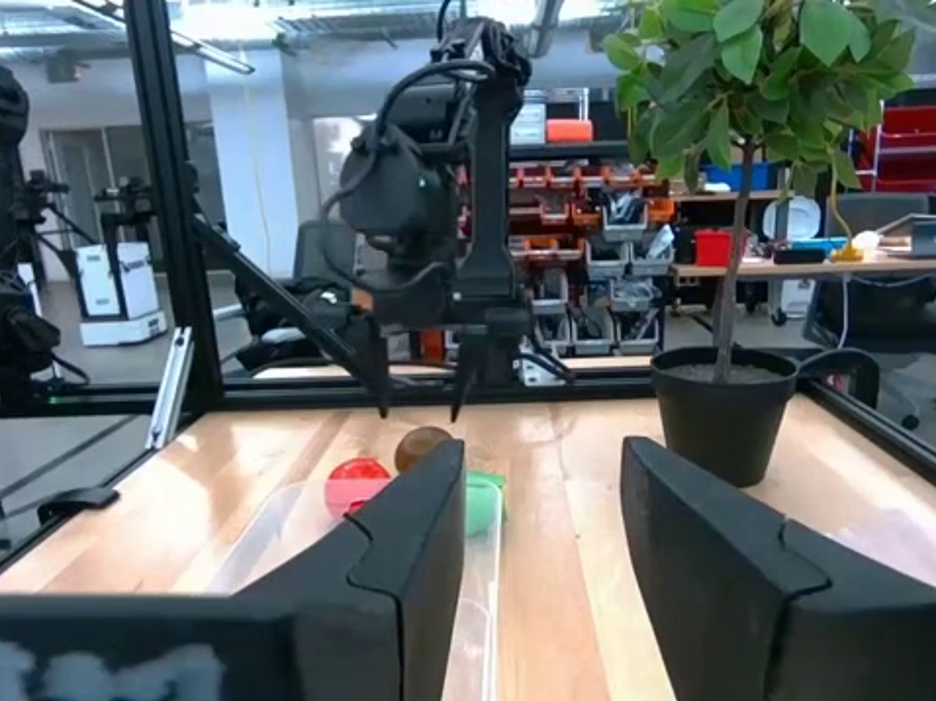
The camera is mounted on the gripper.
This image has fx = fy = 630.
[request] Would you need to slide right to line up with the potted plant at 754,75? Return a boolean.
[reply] True
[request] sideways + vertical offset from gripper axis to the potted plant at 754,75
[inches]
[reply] Right 6.1 inches, up 3.2 inches
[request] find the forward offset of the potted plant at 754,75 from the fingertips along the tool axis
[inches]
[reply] 12.7 inches
